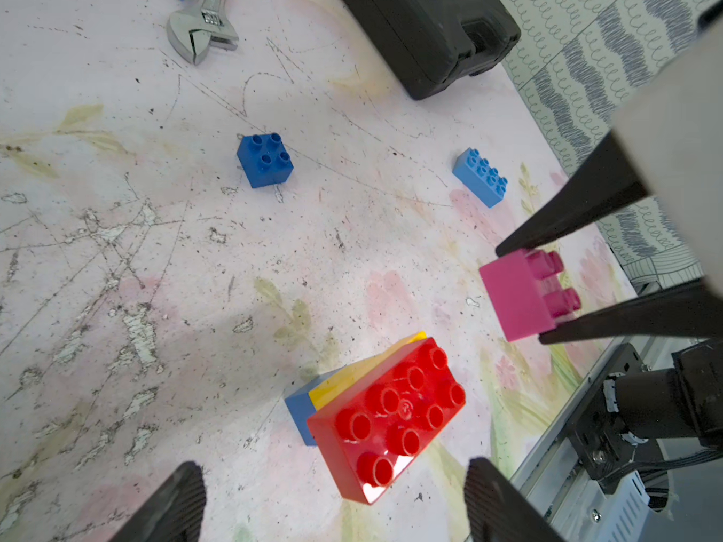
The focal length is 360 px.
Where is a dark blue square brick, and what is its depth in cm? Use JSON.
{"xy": [265, 160], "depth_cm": 27.2}
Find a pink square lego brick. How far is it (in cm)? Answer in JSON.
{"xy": [529, 298], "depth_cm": 14.2}
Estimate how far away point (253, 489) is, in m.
0.21
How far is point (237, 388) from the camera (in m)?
0.23
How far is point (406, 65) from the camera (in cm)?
41.9
